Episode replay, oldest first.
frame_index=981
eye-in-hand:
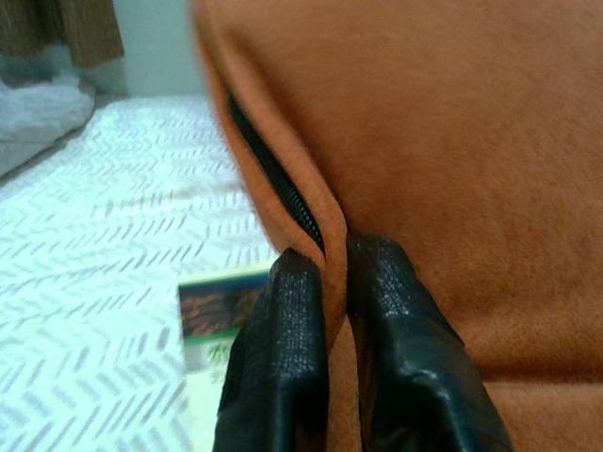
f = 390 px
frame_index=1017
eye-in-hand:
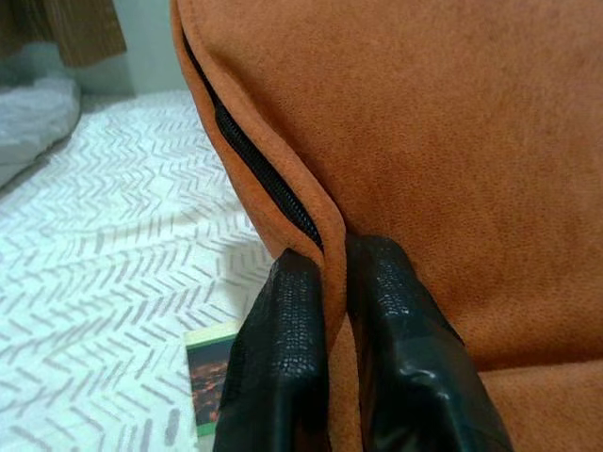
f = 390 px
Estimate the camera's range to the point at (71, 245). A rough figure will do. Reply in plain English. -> About 489 mm.
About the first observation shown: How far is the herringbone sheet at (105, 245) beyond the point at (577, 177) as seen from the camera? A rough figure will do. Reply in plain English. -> Approximately 433 mm.
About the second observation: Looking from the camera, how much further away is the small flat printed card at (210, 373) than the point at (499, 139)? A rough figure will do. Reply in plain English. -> Roughly 270 mm.
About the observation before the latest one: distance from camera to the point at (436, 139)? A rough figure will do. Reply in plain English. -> The depth is 97 mm.
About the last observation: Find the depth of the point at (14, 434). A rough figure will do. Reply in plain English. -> About 314 mm from the camera.
